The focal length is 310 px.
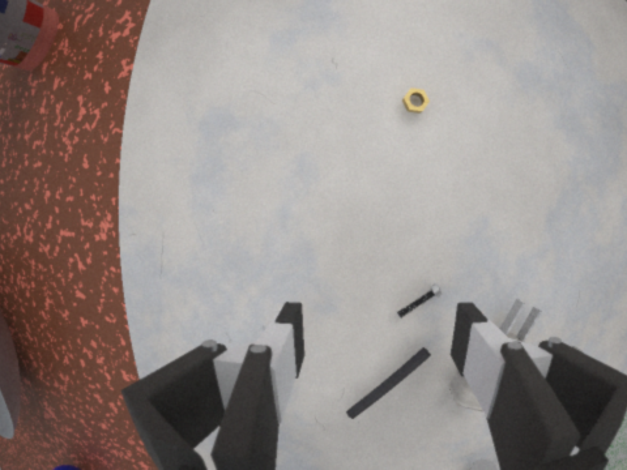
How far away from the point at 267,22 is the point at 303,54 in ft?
0.081

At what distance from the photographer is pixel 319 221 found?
13.3 cm

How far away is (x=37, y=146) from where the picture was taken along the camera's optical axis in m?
0.140

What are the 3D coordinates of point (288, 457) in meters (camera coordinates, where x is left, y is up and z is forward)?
(0.020, -0.138, 0.161)

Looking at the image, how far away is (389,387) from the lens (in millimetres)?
139

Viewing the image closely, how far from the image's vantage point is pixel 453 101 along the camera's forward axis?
0.118 metres

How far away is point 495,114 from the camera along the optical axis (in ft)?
0.384

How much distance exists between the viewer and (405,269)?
0.438 ft

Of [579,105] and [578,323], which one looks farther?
[578,323]

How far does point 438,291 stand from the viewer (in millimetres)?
128

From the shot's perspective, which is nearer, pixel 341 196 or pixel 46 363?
pixel 341 196

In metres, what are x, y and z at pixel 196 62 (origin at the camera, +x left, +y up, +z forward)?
(0.056, 0.080, 0.124)

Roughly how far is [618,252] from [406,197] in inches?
5.56

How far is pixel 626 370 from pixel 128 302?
13.43 inches

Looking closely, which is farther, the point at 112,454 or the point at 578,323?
the point at 112,454

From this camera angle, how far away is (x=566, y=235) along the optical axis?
12.3cm

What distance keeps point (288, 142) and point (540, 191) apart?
0.394 ft
